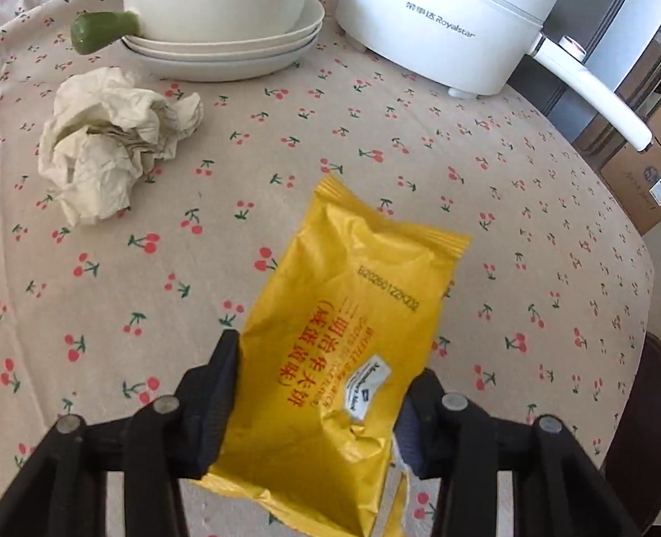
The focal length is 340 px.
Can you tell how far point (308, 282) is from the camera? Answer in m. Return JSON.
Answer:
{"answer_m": 0.105}
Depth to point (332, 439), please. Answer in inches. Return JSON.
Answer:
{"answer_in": 3.7}
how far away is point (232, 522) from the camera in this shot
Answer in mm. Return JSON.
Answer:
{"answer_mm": 111}
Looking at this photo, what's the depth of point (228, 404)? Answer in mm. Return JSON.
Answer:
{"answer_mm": 91}
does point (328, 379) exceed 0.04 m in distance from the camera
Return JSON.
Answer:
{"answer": true}
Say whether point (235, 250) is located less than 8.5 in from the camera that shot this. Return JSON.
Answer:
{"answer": true}
